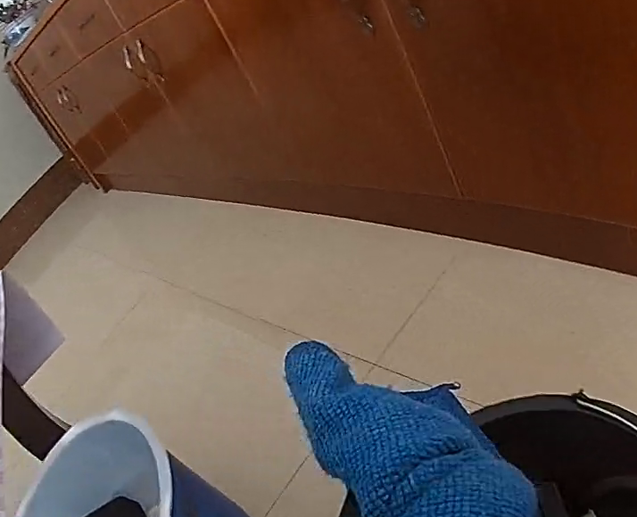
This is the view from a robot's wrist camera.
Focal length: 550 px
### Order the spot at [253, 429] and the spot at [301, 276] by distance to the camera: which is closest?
spot at [253, 429]

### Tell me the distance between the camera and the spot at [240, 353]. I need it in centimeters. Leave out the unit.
98.5

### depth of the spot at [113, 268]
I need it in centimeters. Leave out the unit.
160.5

